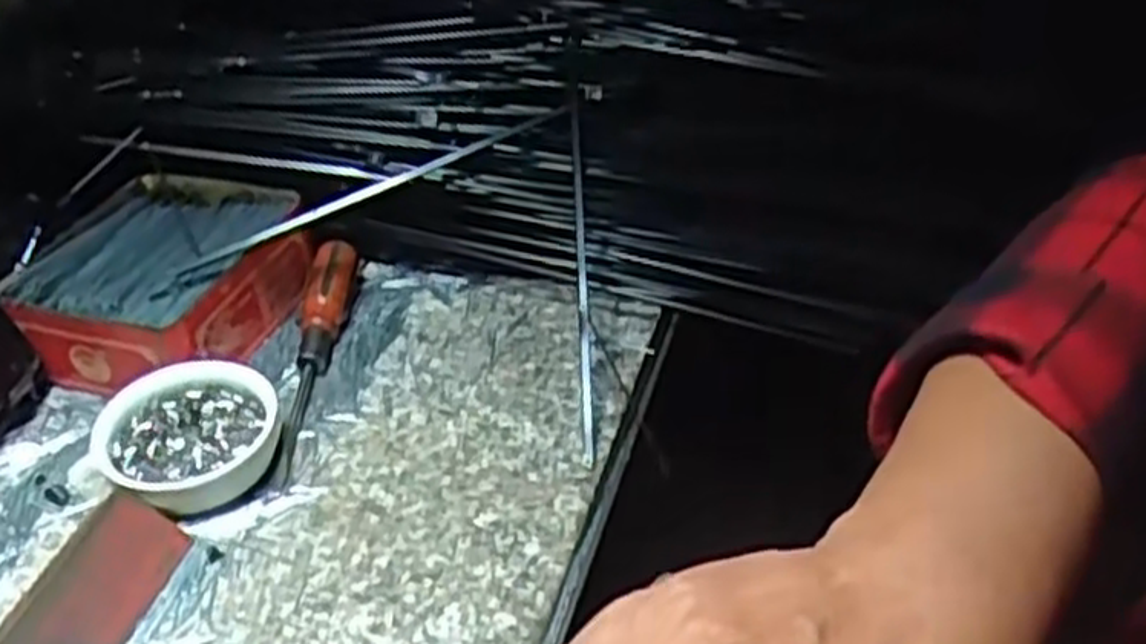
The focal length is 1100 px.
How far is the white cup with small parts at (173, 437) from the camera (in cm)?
45.3
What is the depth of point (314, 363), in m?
0.488
